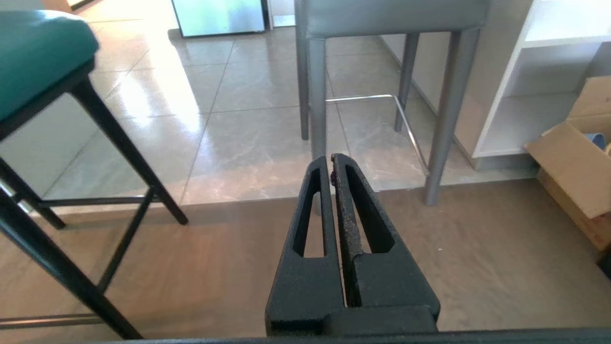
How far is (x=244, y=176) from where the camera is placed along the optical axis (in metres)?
1.11

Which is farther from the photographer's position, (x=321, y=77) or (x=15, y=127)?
(x=321, y=77)

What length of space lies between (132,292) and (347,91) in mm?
1248

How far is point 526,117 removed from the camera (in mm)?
1102

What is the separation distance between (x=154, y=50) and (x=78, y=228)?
61.85 inches

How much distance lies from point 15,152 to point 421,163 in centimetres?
129.3

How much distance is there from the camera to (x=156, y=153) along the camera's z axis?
1.24 meters

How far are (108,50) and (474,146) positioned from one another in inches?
95.30

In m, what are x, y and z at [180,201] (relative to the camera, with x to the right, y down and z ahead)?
(-0.428, 0.097, 1.035)

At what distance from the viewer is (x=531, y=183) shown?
40.35 inches

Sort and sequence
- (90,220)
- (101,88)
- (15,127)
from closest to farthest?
(15,127) → (90,220) → (101,88)

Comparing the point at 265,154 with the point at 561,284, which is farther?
the point at 265,154

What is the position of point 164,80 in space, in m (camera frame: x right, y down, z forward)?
(-0.813, -0.525, 1.750)

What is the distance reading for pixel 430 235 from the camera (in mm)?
886

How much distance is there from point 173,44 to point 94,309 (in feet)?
6.81

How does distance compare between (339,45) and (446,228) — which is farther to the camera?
(339,45)

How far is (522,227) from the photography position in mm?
895

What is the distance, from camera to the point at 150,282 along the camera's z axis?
819mm

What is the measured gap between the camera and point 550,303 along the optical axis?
0.73m

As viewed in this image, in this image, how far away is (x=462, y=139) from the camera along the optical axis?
3.377ft

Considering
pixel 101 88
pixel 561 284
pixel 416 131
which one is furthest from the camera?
pixel 101 88

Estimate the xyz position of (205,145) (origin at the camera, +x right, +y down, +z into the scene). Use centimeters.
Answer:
(-41.9, -11.0, 126.6)

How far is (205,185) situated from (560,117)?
128.6 centimetres
